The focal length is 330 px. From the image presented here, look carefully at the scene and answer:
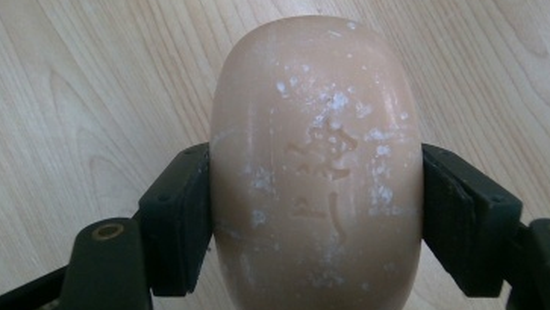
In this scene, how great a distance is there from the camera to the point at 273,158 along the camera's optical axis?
0.08 metres

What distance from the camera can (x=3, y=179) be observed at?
0.17 m

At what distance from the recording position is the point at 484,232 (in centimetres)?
6.6

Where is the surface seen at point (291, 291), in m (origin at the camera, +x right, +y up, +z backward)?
(0.004, -0.031, -0.076)

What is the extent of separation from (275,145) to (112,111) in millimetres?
120

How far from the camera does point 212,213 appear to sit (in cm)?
8.8

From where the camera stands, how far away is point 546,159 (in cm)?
16.1

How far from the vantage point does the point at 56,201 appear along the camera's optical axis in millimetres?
165

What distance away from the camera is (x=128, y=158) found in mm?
164

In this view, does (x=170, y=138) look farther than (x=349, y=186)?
Yes

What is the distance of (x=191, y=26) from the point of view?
6.42 inches

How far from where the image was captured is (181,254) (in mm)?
71

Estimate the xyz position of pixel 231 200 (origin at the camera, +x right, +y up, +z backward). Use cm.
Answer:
(-1.1, -1.1, -8.1)

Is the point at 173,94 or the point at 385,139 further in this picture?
the point at 173,94

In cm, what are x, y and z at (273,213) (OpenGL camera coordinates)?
(0.0, -1.4, -7.6)

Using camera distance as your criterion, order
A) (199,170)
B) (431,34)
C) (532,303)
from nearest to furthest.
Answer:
(532,303)
(199,170)
(431,34)

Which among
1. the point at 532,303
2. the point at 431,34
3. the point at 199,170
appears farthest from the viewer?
the point at 431,34

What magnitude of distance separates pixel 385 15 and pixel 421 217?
0.12 meters

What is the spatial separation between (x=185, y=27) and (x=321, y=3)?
0.07 metres

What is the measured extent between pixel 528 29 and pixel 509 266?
0.15 m

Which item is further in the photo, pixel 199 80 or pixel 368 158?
pixel 199 80

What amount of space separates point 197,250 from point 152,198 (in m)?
0.02

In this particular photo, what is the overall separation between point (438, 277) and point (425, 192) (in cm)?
10.1
